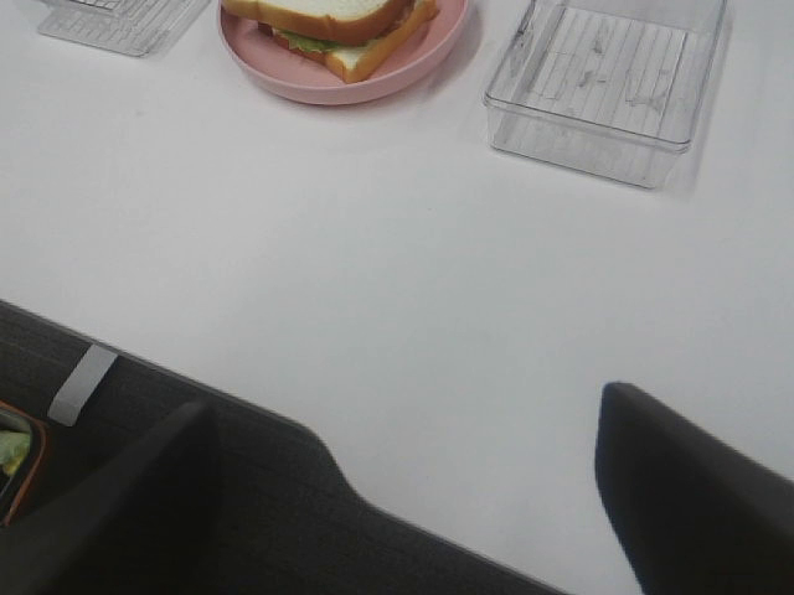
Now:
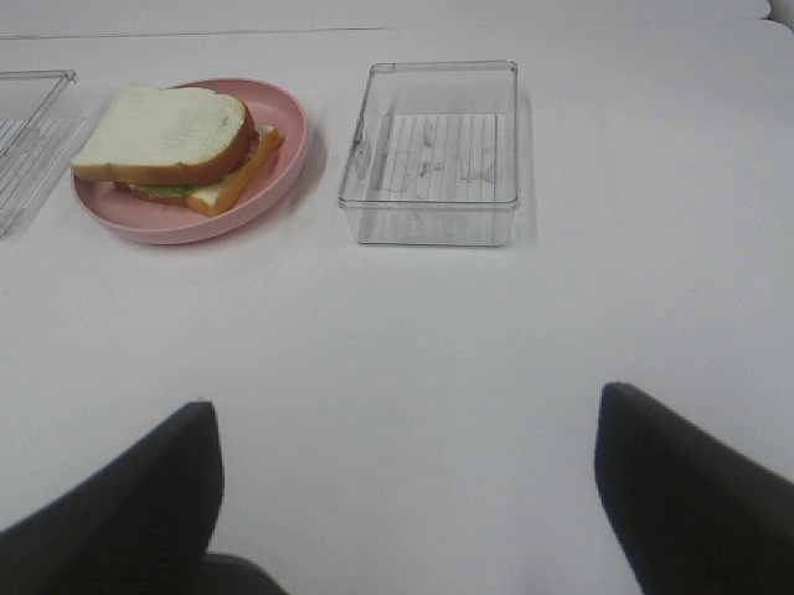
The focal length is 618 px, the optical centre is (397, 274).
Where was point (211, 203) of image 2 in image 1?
[350, 68]
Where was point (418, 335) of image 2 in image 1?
[531, 263]
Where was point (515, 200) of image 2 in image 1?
[686, 142]
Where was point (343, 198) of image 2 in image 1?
[489, 95]
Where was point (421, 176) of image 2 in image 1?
[580, 87]
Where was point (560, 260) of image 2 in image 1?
[713, 221]
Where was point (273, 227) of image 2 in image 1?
[407, 108]
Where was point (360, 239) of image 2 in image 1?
[494, 144]
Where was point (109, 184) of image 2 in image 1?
[253, 23]
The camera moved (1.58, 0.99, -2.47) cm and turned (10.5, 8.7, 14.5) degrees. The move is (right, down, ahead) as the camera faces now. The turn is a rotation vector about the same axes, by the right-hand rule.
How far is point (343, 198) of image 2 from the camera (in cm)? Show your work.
Match in image 1: (489, 95)
Lens distortion: small
With the camera's turn undone = (489, 95) rotated by (-10.5, -8.7, -14.5) degrees = (362, 208)
Disparity in x = 362 - 343 = 19 px
Pixels from centre = 362 - 397 = -35 px
Depth = (focal length · move right - pixels from centre · move ahead) / disparity = (618 · 1.58 - (-35) · (-2.47)) / 19 = (976.44 - 86.45) / 19 = 889.99 / 19 = 46.8 cm
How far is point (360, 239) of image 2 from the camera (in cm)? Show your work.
Match in image 1: (494, 144)
Lens distortion: small
With the camera's turn undone = (494, 144) rotated by (-10.5, -8.7, -14.5) degrees = (379, 251)
Disparity in x = 379 - 360 = 19 px
Pixels from centre = 379 - 397 = -18 px
Depth = (focal length · move right - pixels from centre · move ahead) / disparity = (618 · 1.58 - (-18) · (-2.47)) / 19 = (976.44 - 44.46) / 19 = 931.98 / 19 = 49.1 cm
